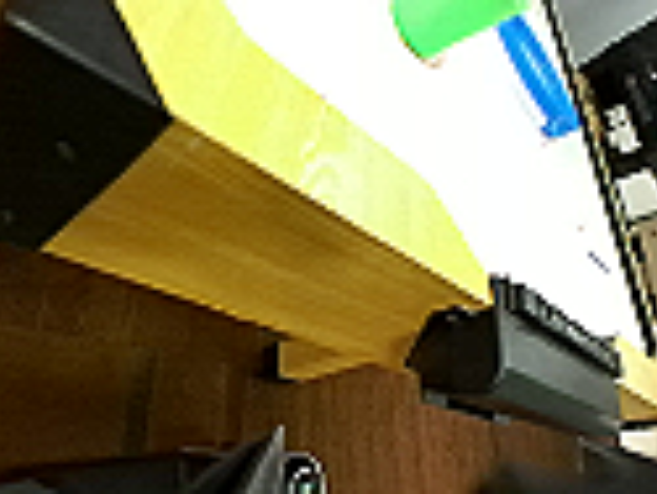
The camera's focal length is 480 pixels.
Of the surface at <533, 70> and the surface at <428, 260>, which one is farther from the camera?
Out of the surface at <428, 260> and the surface at <533, 70>, the one further from the camera is the surface at <533, 70>.
Is the surface at <34, 402> at a shallower depth than the surface at <296, 134>? (Y/N)
N
I want the one farther from the camera, the surface at <102, 412> or the surface at <517, 239>.
Of the pair the surface at <102, 412> and the surface at <517, 239>, the one farther out is the surface at <102, 412>.
